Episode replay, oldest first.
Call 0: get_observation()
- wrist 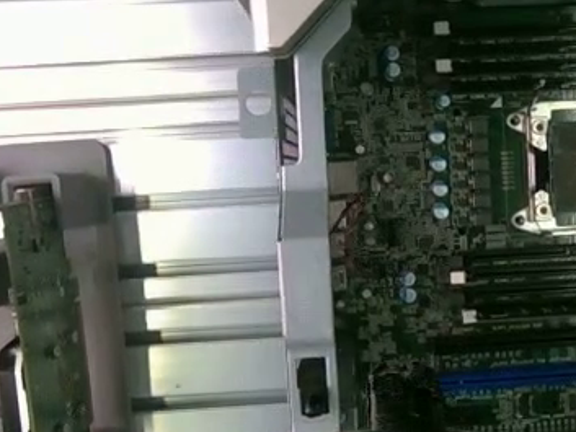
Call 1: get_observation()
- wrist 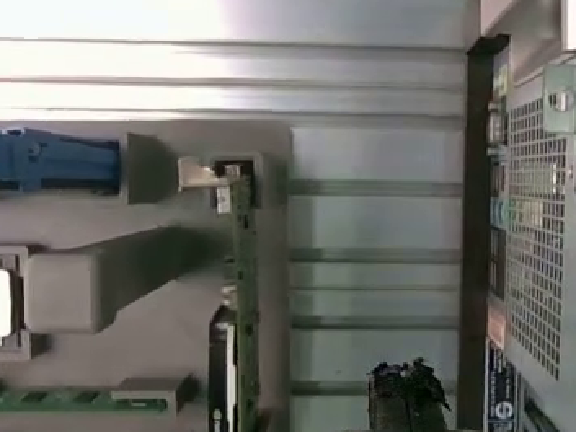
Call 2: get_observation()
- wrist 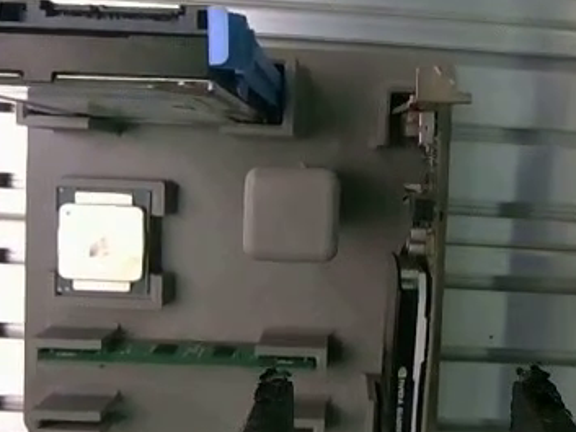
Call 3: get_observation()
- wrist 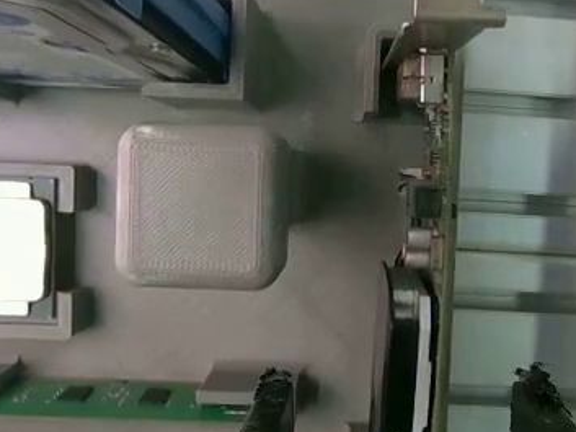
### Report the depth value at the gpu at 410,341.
approx. 17.5 centimetres

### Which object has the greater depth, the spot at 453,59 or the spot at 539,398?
the spot at 453,59

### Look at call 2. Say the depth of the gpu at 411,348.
approx. 26.1 centimetres

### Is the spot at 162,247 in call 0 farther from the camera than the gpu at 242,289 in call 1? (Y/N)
Y

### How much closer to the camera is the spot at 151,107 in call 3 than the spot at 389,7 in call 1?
11.2 centimetres

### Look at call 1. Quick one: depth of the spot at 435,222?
approx. 37.2 centimetres

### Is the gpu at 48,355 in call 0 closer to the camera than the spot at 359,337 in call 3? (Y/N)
N

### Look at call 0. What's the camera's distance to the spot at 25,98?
approx. 39.3 centimetres

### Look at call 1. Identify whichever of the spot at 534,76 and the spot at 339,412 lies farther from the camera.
the spot at 339,412

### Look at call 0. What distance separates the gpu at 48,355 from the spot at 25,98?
approx. 15.4 centimetres

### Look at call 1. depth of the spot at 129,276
approx. 28.2 centimetres

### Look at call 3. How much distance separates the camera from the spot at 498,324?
approx. 25.4 centimetres

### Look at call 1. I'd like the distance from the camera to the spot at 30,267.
approx. 24.6 centimetres

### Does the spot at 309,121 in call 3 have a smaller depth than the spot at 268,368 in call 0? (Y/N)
Y

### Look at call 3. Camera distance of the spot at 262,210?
approx. 11.3 centimetres

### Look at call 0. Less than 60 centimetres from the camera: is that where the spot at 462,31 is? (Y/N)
Y

